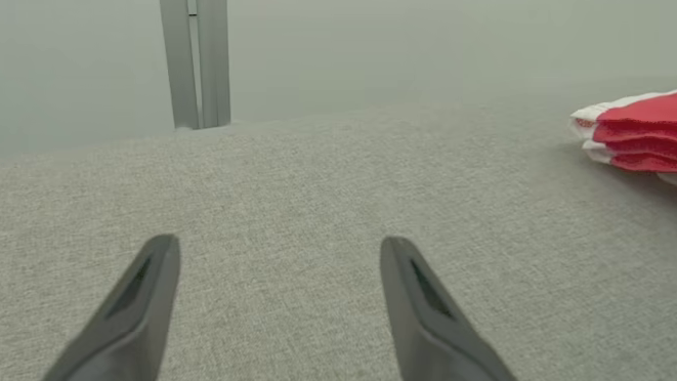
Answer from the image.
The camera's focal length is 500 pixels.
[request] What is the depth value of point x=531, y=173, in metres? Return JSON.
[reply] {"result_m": 0.317}
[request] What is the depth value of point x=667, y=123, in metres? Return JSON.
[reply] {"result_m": 0.283}
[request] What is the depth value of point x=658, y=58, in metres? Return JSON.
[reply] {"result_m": 1.002}
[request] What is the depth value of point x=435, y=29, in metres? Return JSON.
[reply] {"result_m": 0.764}
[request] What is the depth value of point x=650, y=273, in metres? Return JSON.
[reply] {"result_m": 0.241}
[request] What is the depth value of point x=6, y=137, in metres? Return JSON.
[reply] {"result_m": 0.574}
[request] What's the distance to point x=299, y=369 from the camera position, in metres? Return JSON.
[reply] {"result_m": 0.173}
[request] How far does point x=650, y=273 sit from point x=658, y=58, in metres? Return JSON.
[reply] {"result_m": 0.919}
